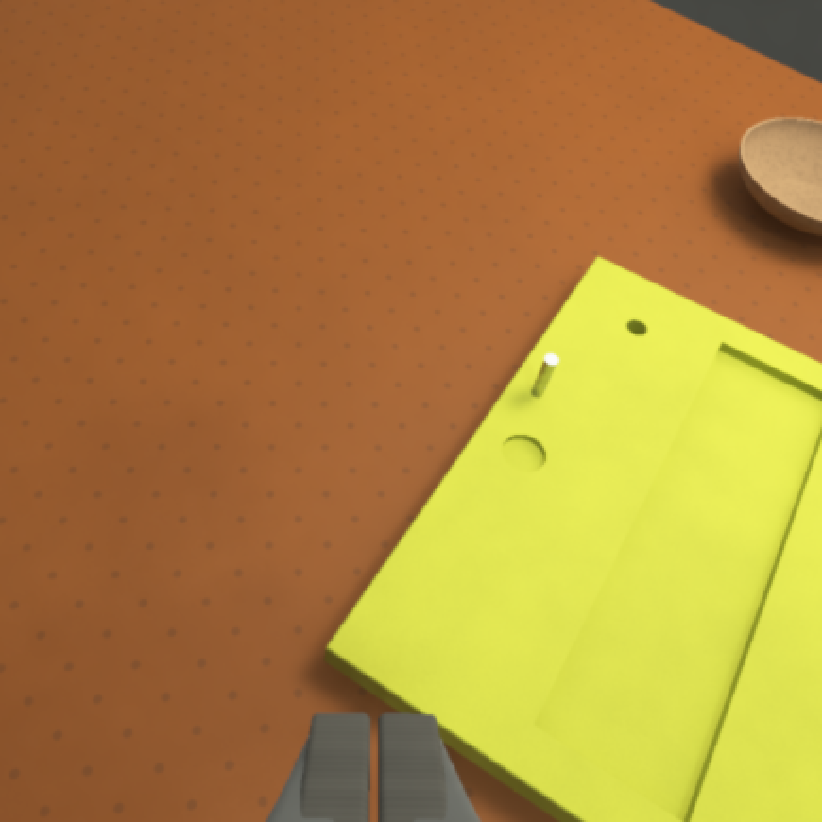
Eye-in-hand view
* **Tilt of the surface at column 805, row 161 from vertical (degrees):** 55°
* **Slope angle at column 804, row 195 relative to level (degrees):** 0°
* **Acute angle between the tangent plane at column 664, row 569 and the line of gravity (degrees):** 90°
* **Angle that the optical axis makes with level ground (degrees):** 54°
